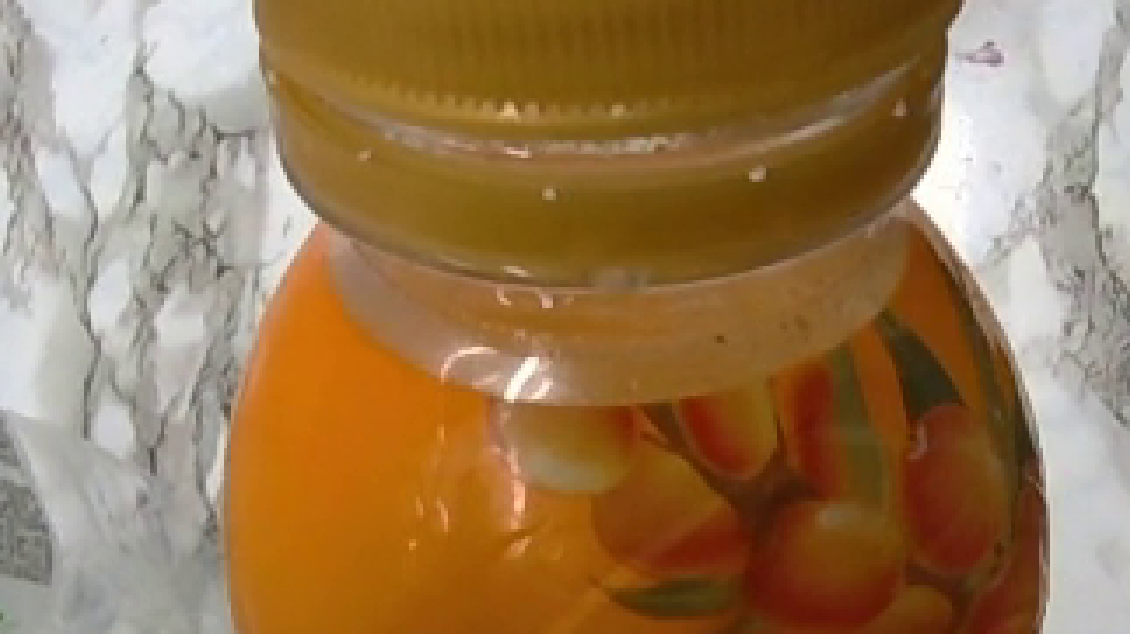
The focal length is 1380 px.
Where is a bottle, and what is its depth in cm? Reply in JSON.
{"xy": [638, 506], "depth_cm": 7.7}
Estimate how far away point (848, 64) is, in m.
0.068
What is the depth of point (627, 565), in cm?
7.7
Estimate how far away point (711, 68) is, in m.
0.064
